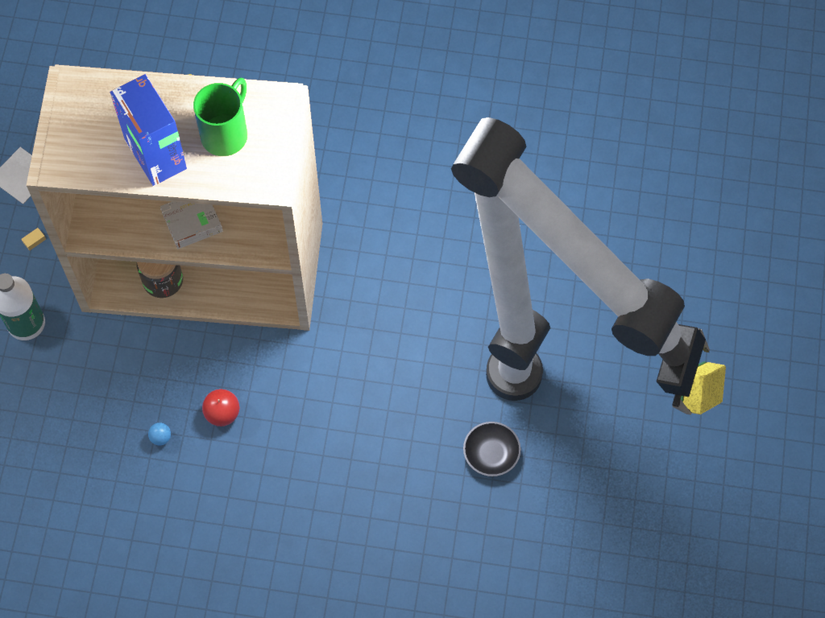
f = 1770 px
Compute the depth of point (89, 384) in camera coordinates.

3.18 meters

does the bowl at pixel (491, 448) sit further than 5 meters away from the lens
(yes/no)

no

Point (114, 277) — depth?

3.25 meters

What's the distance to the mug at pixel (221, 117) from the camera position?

2.82 meters

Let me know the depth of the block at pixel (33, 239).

3.28 meters

